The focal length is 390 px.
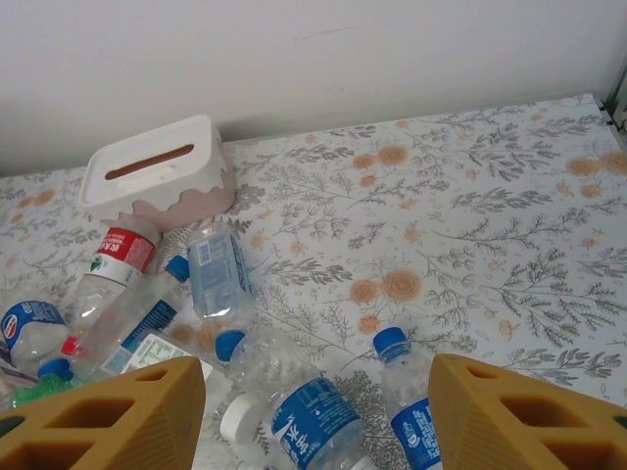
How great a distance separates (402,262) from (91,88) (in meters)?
0.58

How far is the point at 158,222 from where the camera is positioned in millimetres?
525

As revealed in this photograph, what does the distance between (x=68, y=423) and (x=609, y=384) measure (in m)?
0.39

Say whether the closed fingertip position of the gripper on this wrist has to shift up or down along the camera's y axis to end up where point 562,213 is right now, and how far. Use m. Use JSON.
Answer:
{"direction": "up", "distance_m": 0.056}

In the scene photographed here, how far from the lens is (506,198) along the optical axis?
445 millimetres

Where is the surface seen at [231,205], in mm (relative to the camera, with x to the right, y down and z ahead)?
(-117, -41, 545)

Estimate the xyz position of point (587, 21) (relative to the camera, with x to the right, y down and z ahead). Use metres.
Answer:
(0.345, -0.270, 0.485)

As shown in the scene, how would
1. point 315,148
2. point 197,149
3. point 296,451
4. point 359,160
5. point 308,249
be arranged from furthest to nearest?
point 315,148 > point 359,160 > point 197,149 > point 308,249 > point 296,451

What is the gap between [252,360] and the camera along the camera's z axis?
0.36 metres

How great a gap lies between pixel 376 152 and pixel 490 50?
8.11 inches

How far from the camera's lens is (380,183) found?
506 mm

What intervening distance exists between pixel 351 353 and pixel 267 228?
7.99 inches

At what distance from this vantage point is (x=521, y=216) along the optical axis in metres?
0.43

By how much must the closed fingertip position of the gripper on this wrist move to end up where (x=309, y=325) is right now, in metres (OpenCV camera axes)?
(-0.006, 0.063, 0.318)

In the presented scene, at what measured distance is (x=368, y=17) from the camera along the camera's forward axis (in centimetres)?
50.3

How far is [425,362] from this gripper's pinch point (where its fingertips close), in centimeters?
26.0

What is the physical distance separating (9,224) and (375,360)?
0.67m

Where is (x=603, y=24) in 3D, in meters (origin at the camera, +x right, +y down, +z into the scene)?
(0.367, -0.265, 0.486)

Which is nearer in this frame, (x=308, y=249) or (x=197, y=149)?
(x=308, y=249)

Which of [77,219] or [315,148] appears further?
[77,219]

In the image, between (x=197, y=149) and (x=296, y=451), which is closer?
(x=296, y=451)

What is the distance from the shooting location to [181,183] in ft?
1.59

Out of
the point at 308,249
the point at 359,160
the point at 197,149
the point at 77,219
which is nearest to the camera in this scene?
the point at 308,249

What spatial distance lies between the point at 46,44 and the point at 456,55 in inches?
23.70

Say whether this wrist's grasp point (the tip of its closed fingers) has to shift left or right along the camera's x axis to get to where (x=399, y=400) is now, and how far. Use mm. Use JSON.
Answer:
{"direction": "right", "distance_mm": 66}

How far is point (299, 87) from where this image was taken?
23.49 inches

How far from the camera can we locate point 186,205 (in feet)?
1.68
